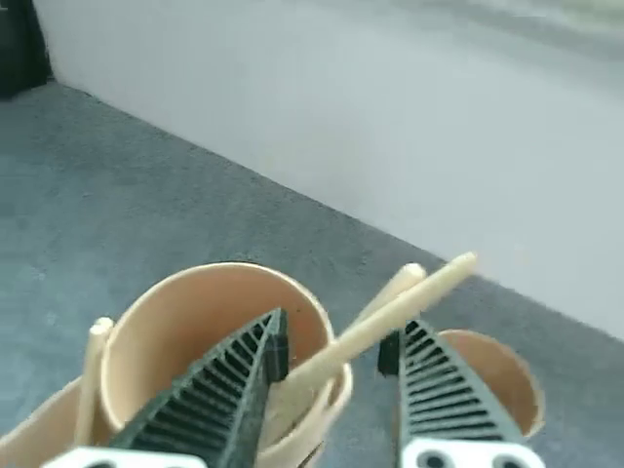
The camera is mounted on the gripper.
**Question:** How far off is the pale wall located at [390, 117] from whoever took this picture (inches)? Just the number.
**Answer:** 16.8

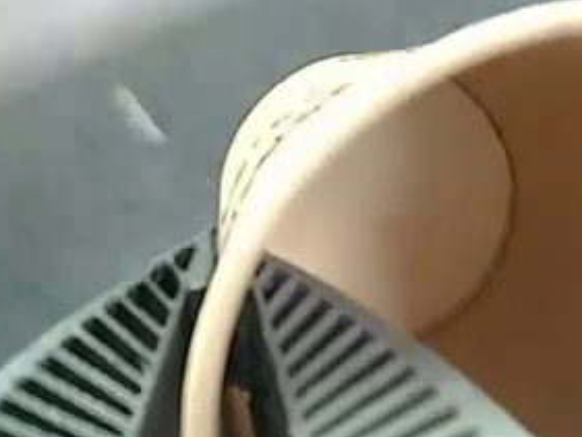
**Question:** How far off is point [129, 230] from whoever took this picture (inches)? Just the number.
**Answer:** 15.4

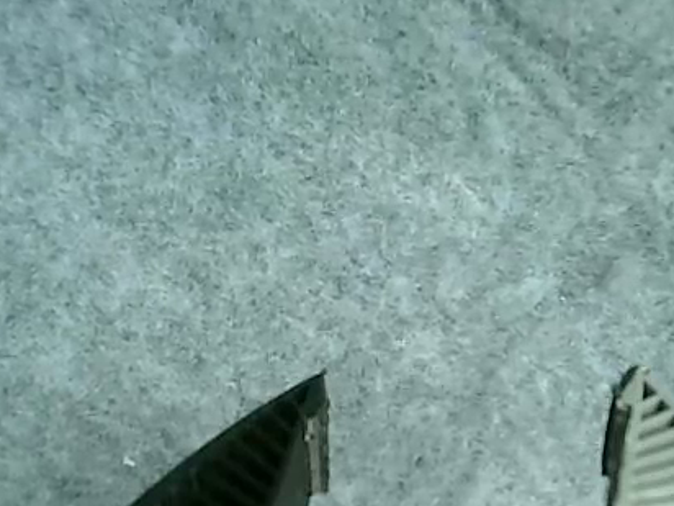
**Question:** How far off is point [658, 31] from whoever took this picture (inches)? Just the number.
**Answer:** 5.4

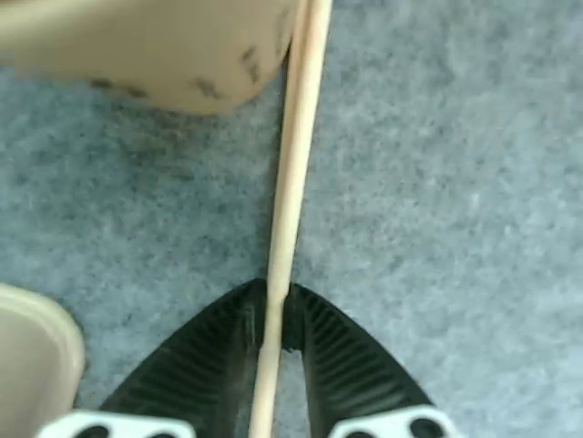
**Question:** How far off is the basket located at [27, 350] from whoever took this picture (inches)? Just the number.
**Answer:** 4.8

